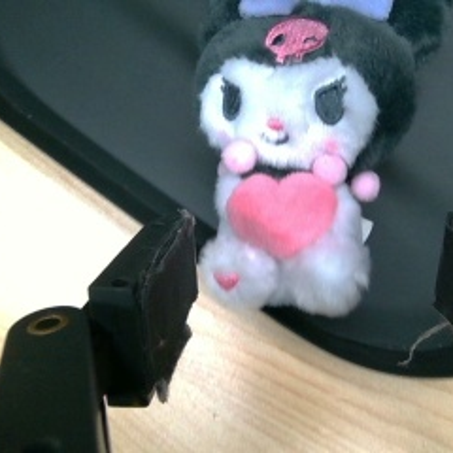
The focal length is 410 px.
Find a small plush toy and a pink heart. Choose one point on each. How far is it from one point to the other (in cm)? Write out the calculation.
Small plush toy: at (308, 63), depth ~ 12.3 cm
Pink heart: at (280, 212), depth ~ 12.4 cm
Offset across the image ~ 4.6 cm
Depth offset = 12.4 - 12.3 = 0.1 cm
Straight-line distance = sqrt(offset across the image**2 + depth offset**2) = sqrt(4.6**2 + 0.1**2) = 4.6 cm
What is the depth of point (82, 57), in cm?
17.2
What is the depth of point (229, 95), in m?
0.129
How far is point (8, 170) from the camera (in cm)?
17.2
